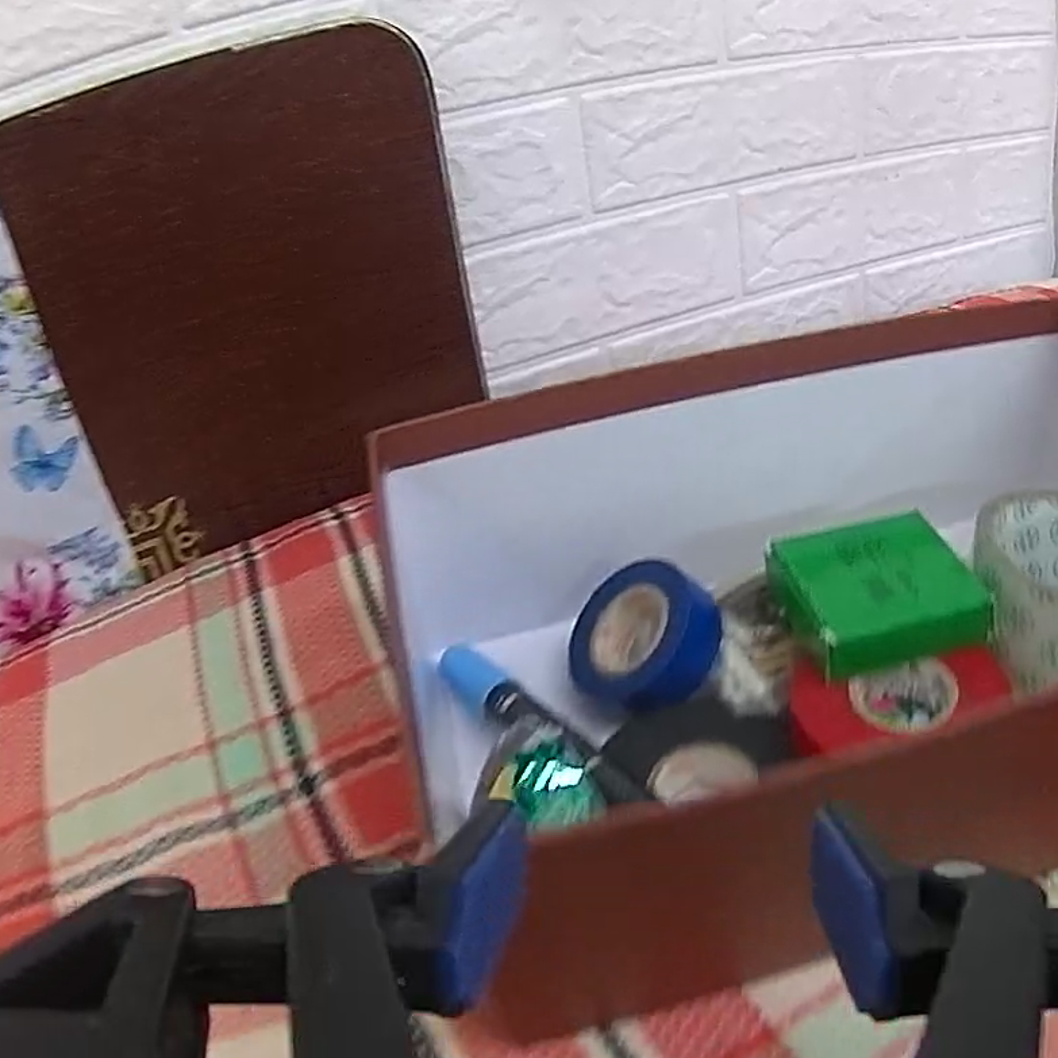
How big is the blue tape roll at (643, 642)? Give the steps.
True span: about 5.2 cm
Edge pixels: (614, 704), (681, 570)
Span in the image = sqrt((681 - 614)^2 + (704 - 570)^2) = 150 px
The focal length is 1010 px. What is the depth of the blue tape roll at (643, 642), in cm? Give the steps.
Distance = focal length * true span / span in the image = 1010 * 5.2 / 150 = 35.0 cm
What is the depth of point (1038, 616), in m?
0.318
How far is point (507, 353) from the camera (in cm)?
54.2
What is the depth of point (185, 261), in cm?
40.6
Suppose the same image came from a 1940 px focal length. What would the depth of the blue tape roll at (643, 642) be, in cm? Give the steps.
Distance = focal length * true span / span in the image = 1940 * 5.2 / 150 = 67.3 cm
